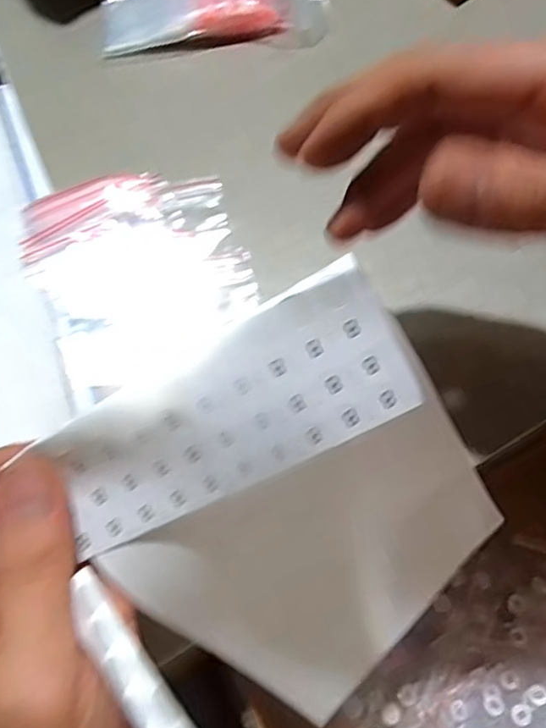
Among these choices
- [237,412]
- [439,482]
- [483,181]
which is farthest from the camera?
[439,482]

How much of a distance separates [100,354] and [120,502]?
4.28 inches

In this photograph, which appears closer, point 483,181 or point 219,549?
point 483,181

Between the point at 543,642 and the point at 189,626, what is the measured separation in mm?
233

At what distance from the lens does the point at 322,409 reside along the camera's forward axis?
17.9cm

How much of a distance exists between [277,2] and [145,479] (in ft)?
1.098

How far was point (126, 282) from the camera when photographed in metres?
0.304

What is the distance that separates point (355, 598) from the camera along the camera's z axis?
0.259 metres

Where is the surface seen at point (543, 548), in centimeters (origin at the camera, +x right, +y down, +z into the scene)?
(16.4, 11.2, 37.2)

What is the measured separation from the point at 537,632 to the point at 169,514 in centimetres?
26.2

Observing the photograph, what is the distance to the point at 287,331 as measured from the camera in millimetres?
176

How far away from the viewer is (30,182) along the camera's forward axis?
341 millimetres

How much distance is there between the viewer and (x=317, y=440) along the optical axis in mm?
181

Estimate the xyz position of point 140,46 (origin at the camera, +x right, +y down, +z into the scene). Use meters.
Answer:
(-0.084, -0.200, 0.384)

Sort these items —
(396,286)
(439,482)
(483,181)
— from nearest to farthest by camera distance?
(483,181) < (439,482) < (396,286)

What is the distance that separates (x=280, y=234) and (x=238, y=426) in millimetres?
169

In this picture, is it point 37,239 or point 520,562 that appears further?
point 520,562

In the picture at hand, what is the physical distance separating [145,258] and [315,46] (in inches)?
7.62

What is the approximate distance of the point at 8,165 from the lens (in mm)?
343

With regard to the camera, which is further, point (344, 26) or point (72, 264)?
point (344, 26)

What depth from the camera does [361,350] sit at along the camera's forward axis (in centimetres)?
17.5

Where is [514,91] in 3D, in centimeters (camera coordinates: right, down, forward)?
(6.8, -7.7, 17.2)

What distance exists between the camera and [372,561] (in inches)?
10.07
